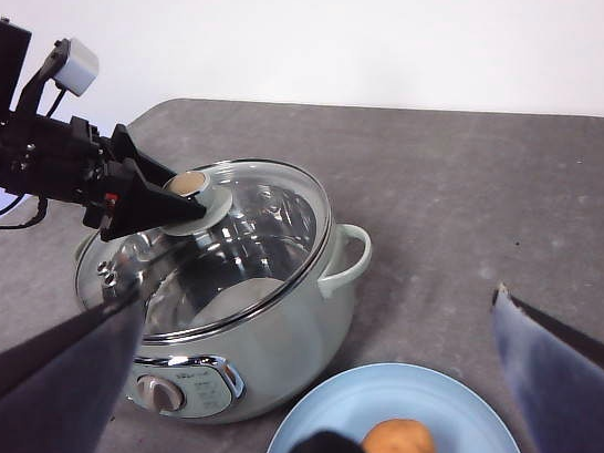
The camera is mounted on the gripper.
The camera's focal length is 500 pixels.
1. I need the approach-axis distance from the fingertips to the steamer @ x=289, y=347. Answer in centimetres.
22 centimetres
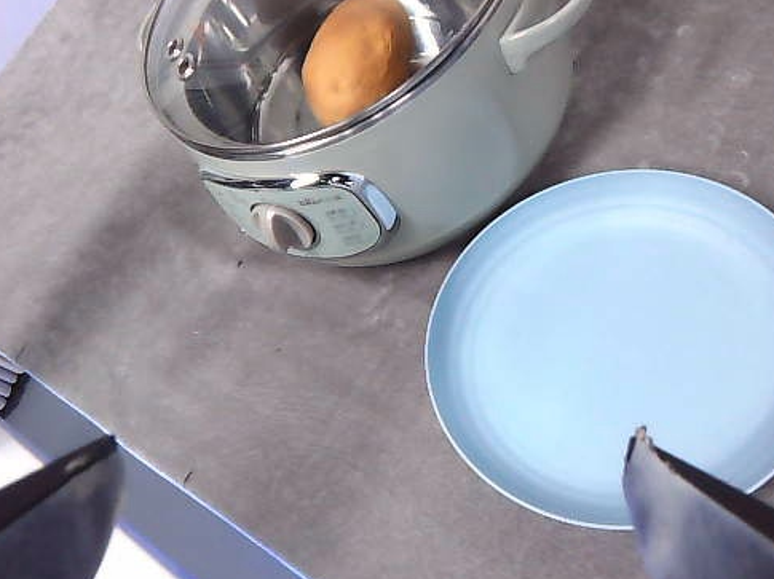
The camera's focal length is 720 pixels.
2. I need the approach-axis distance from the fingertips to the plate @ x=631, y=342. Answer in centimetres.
24 centimetres
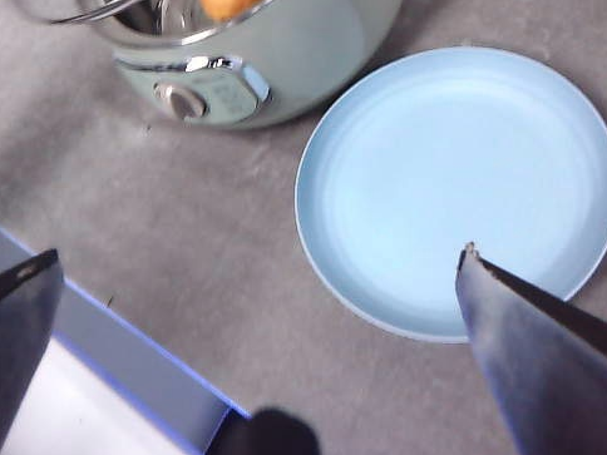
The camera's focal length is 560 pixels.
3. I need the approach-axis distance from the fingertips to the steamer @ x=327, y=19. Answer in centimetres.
27 centimetres
